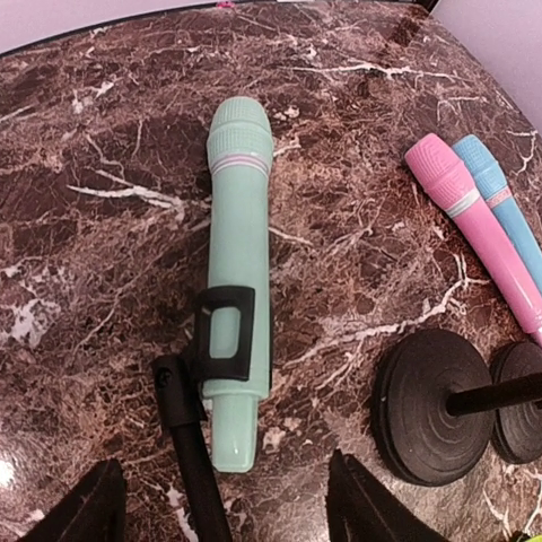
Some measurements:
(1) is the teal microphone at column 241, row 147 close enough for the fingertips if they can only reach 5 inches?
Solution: no
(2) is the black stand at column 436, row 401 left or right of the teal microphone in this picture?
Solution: right
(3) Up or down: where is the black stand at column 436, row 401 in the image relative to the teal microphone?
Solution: down
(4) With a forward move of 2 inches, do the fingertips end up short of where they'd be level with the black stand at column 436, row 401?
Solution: yes
